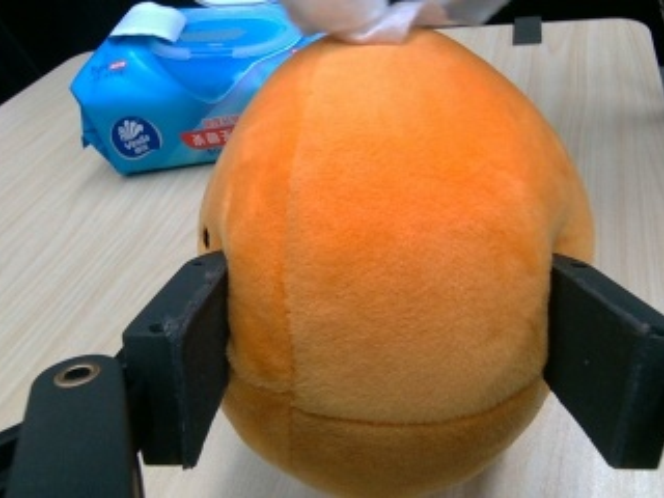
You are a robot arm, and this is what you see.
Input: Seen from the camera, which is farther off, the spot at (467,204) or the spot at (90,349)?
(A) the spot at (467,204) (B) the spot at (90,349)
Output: (B)
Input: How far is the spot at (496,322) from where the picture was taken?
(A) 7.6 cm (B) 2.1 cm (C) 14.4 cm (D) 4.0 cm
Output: (A)
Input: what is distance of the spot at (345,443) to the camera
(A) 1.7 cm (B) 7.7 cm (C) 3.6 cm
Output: (B)
